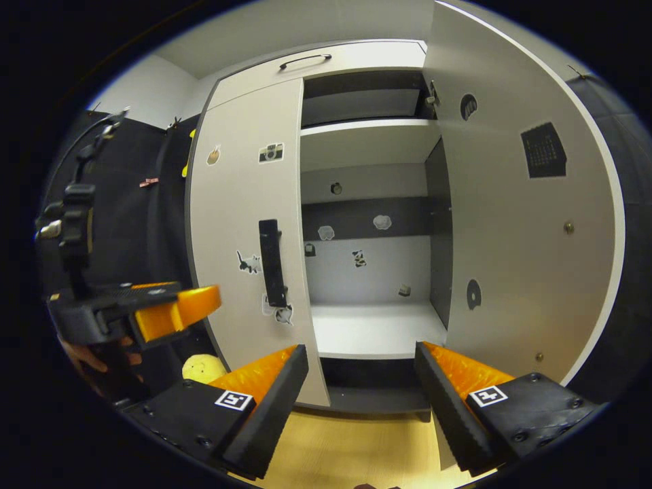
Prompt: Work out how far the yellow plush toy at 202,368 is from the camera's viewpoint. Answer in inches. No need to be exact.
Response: The yellow plush toy at 202,368 sits about 21 inches away.

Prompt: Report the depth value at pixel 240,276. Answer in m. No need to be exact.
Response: 0.37 metres from the camera.

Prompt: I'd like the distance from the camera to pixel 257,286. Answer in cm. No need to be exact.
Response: Pixel 257,286 sits about 36 centimetres away.

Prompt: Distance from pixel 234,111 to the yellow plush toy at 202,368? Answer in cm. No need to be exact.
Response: About 83 centimetres.

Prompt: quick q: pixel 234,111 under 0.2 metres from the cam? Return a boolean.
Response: False

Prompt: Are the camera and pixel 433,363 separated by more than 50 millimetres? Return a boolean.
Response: True

